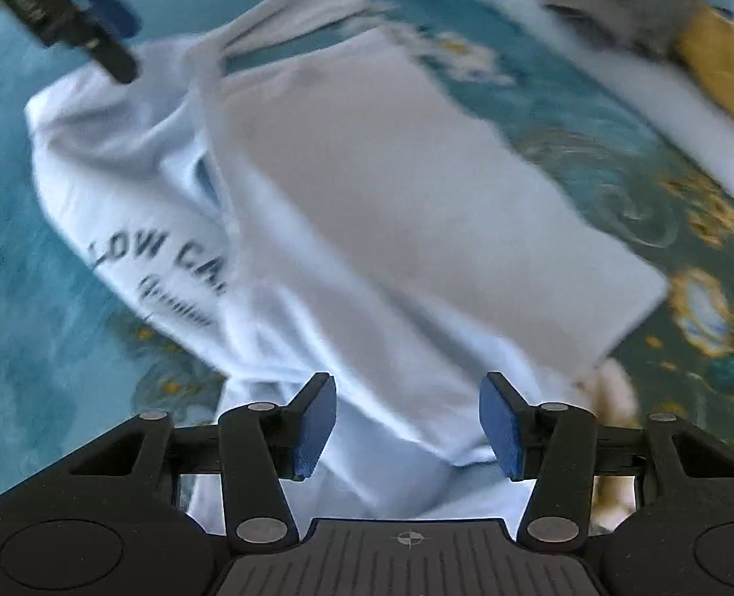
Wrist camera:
Determine whether pixel x=57, y=167 is positioned at a distance of less than 0.5 metres from the camera. -> yes
Determine whether pixel x=313, y=361 is positioned at a distance of less than 0.08 metres from the camera. -> no
Determine whether pixel x=614, y=239 is positioned at a distance of less than 0.5 metres from the camera. -> yes
Determine whether pixel x=353, y=186 is positioned at a distance of less than 0.13 metres from the camera. -> no
Determine whether pixel x=60, y=383 is positioned at a distance of less than 0.1 metres from the camera. -> no
Determine whether pixel x=507, y=447 is positioned at a distance of less than 0.24 metres from the camera. -> yes
So how far away from us is pixel x=506, y=430 in this picture? Reply in plain English. -> Looks like 0.103 metres.
